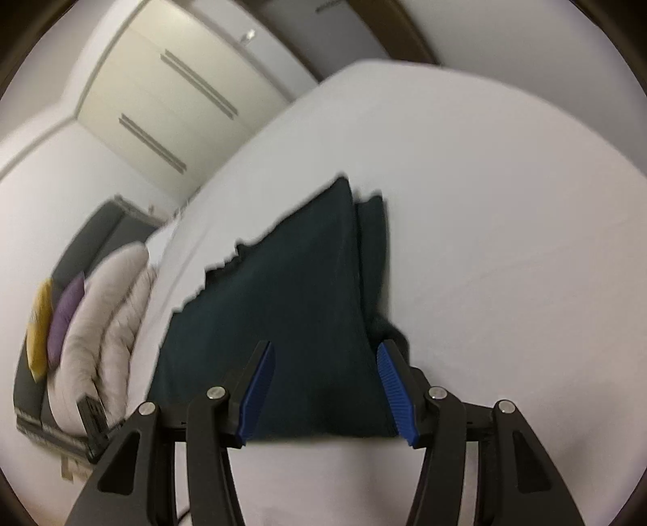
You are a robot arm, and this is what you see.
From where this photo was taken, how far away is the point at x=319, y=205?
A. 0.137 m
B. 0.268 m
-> B
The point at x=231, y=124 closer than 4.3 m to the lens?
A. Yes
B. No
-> A
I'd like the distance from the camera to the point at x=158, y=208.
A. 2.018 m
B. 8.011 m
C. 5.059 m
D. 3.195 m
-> A
